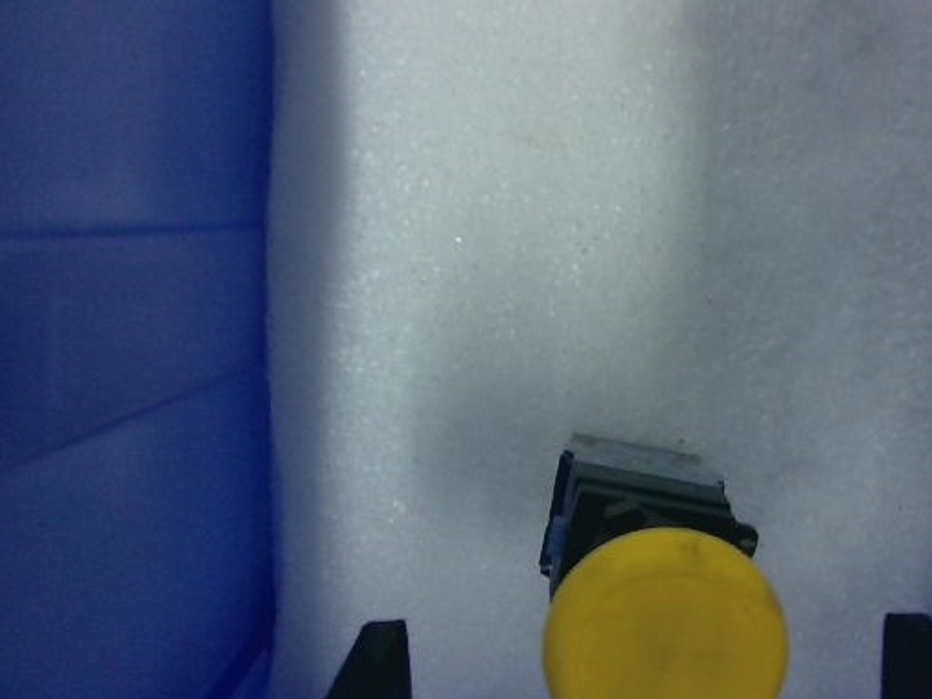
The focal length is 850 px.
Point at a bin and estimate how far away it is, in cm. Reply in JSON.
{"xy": [131, 591], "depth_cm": 14.8}
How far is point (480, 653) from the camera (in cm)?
20.9
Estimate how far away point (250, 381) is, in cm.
19.4
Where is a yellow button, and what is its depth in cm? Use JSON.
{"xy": [666, 624], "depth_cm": 13.1}
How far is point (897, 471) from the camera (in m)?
0.210
